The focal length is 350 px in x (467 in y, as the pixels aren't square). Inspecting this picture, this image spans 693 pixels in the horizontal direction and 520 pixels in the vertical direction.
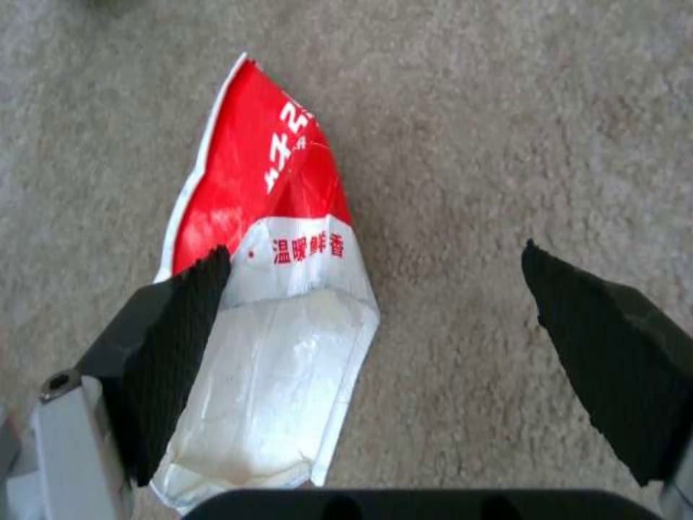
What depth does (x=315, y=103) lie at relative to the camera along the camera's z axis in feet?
0.59

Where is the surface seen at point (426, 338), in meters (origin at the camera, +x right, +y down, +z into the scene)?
(0.037, 0.028, 0.166)

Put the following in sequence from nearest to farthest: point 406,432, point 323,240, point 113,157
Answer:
point 323,240
point 406,432
point 113,157

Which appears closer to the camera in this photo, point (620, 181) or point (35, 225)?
point (620, 181)

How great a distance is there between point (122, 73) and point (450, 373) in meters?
0.23

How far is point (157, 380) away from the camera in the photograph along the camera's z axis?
82mm

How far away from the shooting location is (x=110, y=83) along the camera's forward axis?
0.21 metres

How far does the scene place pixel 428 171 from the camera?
6.52 inches

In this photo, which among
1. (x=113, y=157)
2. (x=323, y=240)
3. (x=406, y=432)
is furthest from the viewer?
(x=113, y=157)

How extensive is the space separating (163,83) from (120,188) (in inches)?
2.08

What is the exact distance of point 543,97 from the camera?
15.7cm

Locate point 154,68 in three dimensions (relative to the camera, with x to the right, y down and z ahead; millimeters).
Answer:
(-114, -84, 205)

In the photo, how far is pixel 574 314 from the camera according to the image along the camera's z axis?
9.7 centimetres

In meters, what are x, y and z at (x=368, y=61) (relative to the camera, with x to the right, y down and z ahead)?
(0.010, -0.074, 0.175)

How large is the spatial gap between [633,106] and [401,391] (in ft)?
0.45

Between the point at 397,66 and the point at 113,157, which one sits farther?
the point at 113,157

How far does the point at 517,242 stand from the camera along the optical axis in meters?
0.16

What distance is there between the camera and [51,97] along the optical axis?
0.22 metres

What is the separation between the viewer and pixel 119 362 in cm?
7.3

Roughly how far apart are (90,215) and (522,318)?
0.24m

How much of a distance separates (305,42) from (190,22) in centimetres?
7.3

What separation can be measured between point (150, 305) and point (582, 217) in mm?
165
